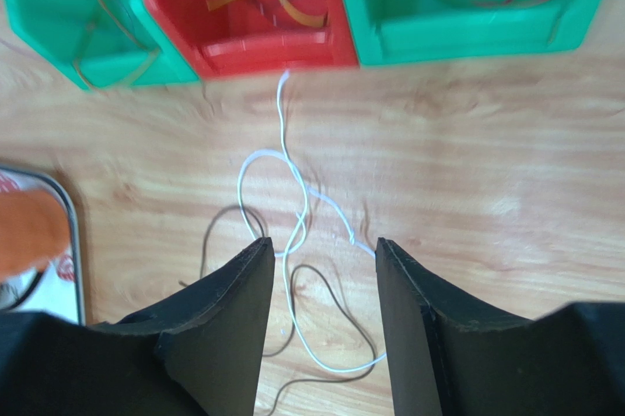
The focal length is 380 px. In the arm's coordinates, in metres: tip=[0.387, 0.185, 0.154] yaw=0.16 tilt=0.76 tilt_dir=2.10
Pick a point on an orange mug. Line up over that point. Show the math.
Orange mug: at (11, 222)
Spot straight below the gripper: (388, 194)
Offset right in the image ≈ -0.339 m
Offset up in the image ≈ -0.032 m
Image right, in the arm's axes = (cos(yaw), sin(yaw)) = (cos(0.16), sin(0.16)) = (0.987, 0.159)
Image up, in the arm's axes = (-sin(yaw), cos(yaw)) = (-0.159, 0.987)
Move = offset right × image right + offset up × image up = -0.339 × (0.987, 0.159) + (-0.032) × (-0.159, 0.987) = (-0.330, -0.085) m
Goal = tip + move = (0.387, 0.185) + (-0.330, -0.085) = (0.057, 0.100) m
Distance to move = √((-0.330)² + (-0.085)²) = 0.341 m
Lined up to begin with (within 0.02 m)? 0.341 ≥ 0.02, so no
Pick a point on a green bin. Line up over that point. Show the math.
Green bin: at (408, 29)
Spot straight below the gripper: (388, 194)
Offset right in the image ≈ 0.019 m
Offset up in the image ≈ 0.100 m
Image right, in the arm's axes = (cos(yaw), sin(yaw)) = (cos(0.16), sin(0.16)) = (0.987, 0.159)
Image up, in the arm's axes = (-sin(yaw), cos(yaw)) = (-0.159, 0.987)
Move = offset right × image right + offset up × image up = 0.019 × (0.987, 0.159) + 0.100 × (-0.159, 0.987) = (0.003, 0.102) m
Goal = tip + move = (0.387, 0.185) + (0.003, 0.102) = (0.390, 0.287) m
Distance to move = √(0.003² + 0.102²) = 0.102 m
Lined up to begin with (within 0.02 m)? 0.102 ≥ 0.02, so no
